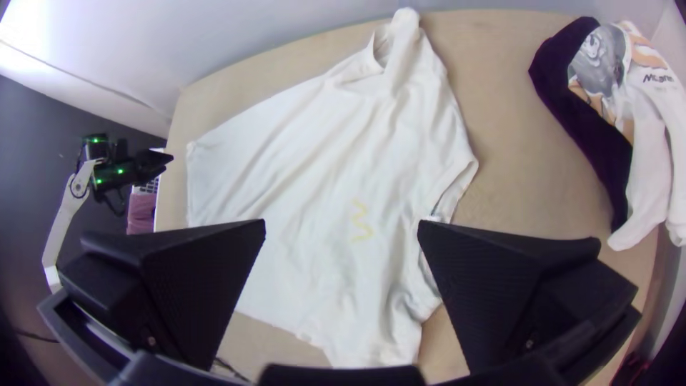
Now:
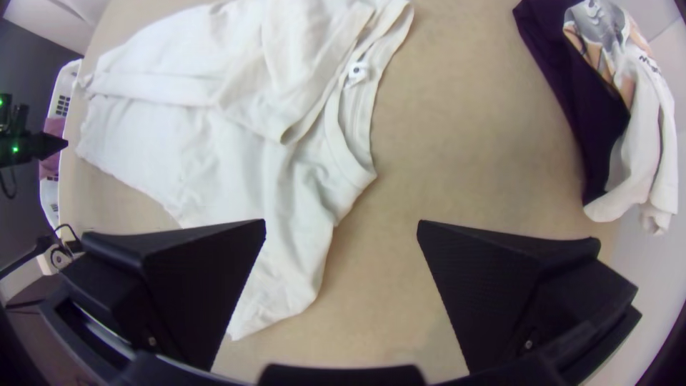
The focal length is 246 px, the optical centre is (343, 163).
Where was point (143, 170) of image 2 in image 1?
hidden
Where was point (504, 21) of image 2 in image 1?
[523, 85]
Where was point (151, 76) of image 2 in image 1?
[245, 177]
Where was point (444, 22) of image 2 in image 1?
[472, 107]
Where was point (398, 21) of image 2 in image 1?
[435, 118]
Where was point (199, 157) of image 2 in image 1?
[301, 243]
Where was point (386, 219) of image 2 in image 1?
hidden
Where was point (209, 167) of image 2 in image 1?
[309, 250]
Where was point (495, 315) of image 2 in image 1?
on the gripper
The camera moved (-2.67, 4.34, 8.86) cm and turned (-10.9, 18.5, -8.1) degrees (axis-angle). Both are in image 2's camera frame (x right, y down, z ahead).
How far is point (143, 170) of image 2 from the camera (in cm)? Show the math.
In image 1: hidden, so can't triangulate
Estimated depth ≈ 25.8 cm
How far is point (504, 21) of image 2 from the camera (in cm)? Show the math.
In image 1: (523, 85)
Lens distortion: too large to triangulate
Estimated depth ≈ 21.6 cm
